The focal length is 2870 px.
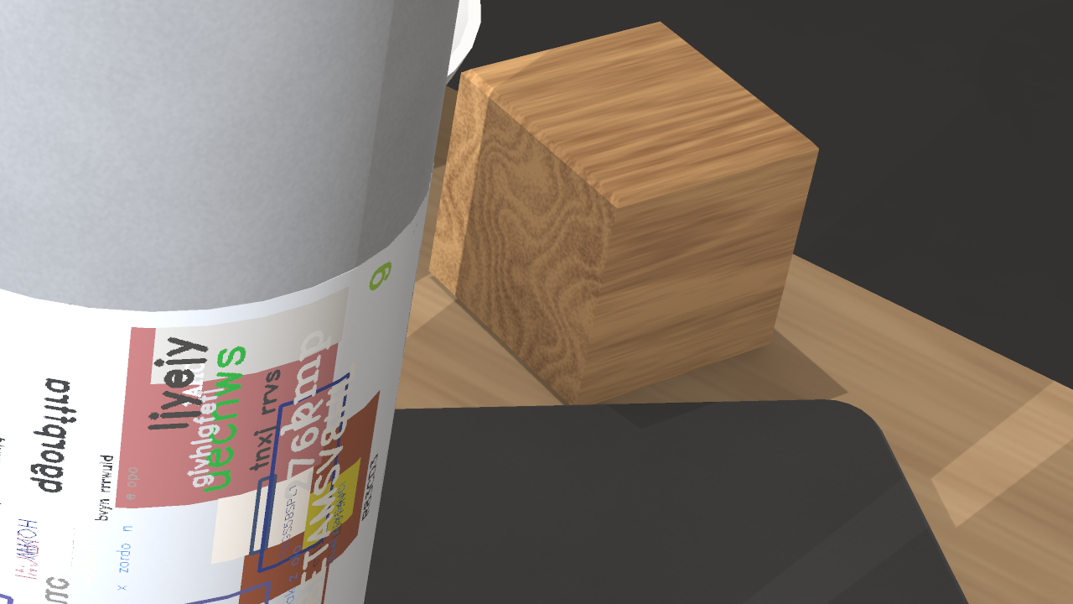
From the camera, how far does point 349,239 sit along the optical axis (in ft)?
1.261

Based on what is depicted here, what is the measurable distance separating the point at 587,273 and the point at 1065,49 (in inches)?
85.02

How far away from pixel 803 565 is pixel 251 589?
19.6 cm

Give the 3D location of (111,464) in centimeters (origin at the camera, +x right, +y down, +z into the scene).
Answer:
(-5.8, 2.2, 38.8)

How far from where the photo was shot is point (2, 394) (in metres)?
0.383

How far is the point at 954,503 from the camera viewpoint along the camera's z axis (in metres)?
0.621

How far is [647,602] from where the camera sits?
1.858 ft

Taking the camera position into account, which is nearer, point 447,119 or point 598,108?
point 598,108

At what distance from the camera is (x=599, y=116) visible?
0.618m

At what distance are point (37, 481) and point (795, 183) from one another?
271mm

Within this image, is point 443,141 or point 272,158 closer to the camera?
point 272,158

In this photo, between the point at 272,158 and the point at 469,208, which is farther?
the point at 469,208

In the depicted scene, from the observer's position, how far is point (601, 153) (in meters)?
0.606

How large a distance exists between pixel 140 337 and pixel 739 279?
275 mm

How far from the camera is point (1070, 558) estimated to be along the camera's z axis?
61.2 centimetres

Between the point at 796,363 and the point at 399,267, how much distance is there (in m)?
0.264

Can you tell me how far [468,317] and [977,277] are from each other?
175.6 cm

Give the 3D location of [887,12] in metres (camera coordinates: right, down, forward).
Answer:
(0.331, -0.273, 2.704)

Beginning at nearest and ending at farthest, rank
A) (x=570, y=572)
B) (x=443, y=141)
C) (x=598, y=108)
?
(x=570, y=572) < (x=598, y=108) < (x=443, y=141)

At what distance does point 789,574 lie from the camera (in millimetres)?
580

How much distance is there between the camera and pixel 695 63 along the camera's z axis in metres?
0.643

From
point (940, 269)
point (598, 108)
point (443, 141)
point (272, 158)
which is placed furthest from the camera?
point (940, 269)

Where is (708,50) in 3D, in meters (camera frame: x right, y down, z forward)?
(0.156, -0.227, 2.594)
